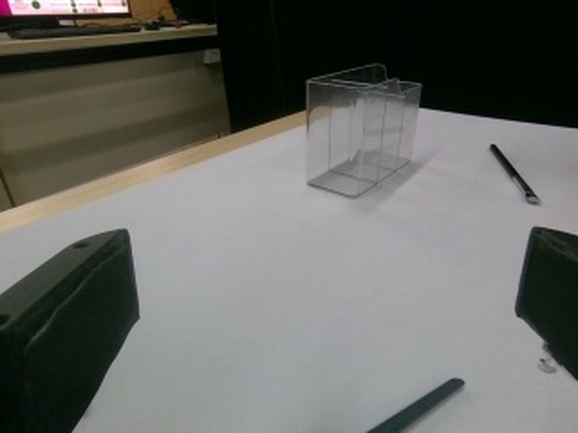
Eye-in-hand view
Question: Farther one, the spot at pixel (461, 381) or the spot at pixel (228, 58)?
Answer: spot at pixel (228, 58)

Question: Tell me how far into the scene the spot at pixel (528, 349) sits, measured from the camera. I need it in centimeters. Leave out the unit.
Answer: 20.7

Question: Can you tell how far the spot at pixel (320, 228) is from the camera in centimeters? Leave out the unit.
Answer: 32.1

